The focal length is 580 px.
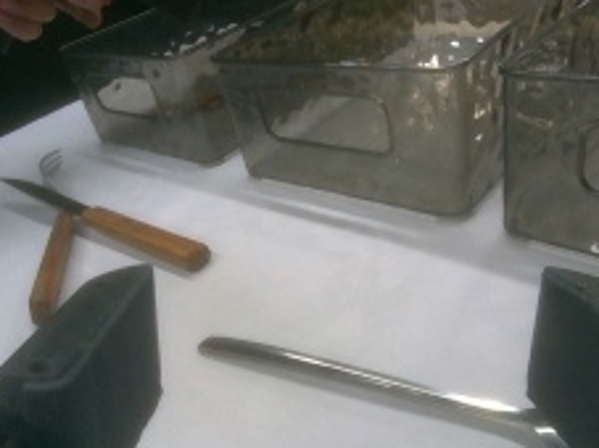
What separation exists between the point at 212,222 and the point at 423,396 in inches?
6.83

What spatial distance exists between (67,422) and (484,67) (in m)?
0.238

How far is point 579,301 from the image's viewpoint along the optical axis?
8.8cm

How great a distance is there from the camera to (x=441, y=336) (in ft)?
0.718

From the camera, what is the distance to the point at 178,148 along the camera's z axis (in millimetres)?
405

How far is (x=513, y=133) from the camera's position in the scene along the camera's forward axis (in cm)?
23.0

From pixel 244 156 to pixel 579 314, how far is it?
11.28 inches

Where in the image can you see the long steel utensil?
(368, 378)

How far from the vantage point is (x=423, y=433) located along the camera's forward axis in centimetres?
18.4

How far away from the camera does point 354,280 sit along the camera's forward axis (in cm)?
25.8

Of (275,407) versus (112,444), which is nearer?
(112,444)

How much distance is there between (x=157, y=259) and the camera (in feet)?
1.006

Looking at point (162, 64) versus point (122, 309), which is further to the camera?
point (162, 64)

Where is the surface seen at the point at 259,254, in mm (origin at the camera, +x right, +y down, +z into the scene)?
(-20, 16, 291)

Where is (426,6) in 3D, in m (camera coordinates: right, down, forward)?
(0.107, -0.183, 0.498)

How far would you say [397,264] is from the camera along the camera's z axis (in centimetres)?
26.2

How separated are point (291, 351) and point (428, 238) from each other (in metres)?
0.092

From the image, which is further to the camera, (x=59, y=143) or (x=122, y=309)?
(x=59, y=143)
